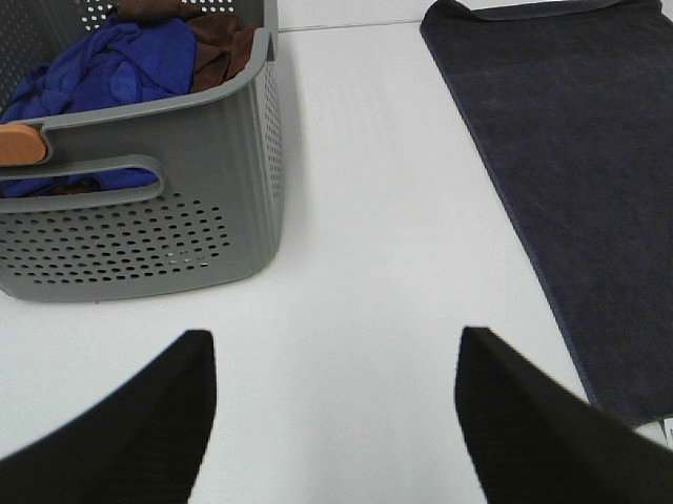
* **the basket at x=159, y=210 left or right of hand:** left
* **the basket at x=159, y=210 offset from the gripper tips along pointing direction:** 8.8in
